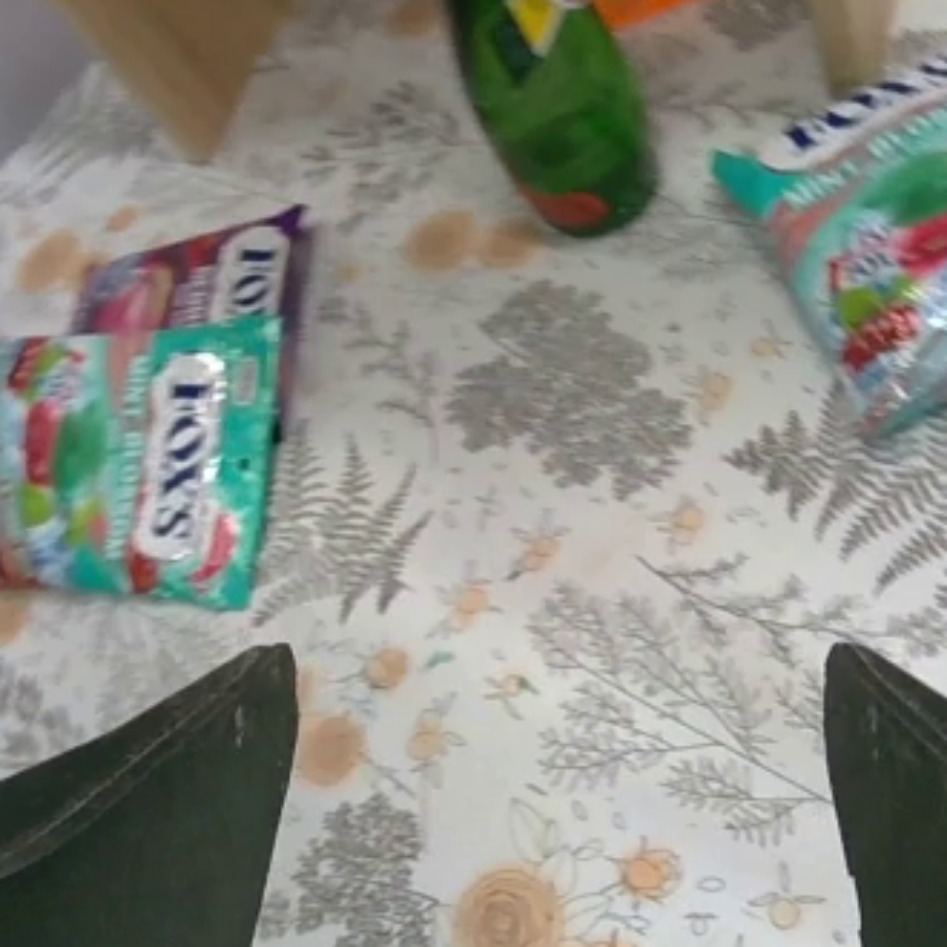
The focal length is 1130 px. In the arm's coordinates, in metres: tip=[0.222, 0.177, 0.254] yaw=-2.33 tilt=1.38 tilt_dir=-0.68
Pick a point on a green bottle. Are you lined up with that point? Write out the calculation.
Green bottle: at (549, 81)
Where the gripper would land if it went straight down: (858, 931)
Offset right in the image ≈ -0.070 m
Offset up in the image ≈ 0.307 m
Image right, in the arm's axes = (cos(yaw), sin(yaw)) = (cos(-2.33), sin(-2.33)) = (-0.688, -0.725)
Image up, in the arm's axes = (-sin(yaw), cos(yaw)) = (0.725, -0.688)
Move = offset right × image right + offset up × image up = -0.070 × (-0.688, -0.725) + 0.307 × (0.725, -0.688) = (0.271, -0.160) m
New position = tip + move = (0.222, 0.177) + (0.271, -0.160) = (0.493, 0.017) m
Length of the move = √(0.271² + (-0.160)²) = 0.315 m
Lined up (within 0.02 m)? 0.315 ≥ 0.02, so no
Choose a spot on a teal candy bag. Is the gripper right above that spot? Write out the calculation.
Teal candy bag: at (121, 449)
Where the gripper would land if it went straight down: (858, 931)
Offset right in the image ≈ -0.309 m
Offset up in the image ≈ 0.224 m
Image right, in the arm's axes = (cos(yaw), sin(yaw)) = (cos(-2.33), sin(-2.33)) = (-0.688, -0.725)
Image up, in the arm's axes = (-sin(yaw), cos(yaw)) = (0.725, -0.688)
Move = offset right × image right + offset up × image up = -0.309 × (-0.688, -0.725) + 0.224 × (0.725, -0.688) = (0.375, 0.070) m
New position = tip + move = (0.222, 0.177) + (0.375, 0.070) = (0.597, 0.247) m
Length of the move = √(0.375² + 0.070²) = 0.381 m
Lined up (within 0.02 m)? 0.381 ≥ 0.02, so no
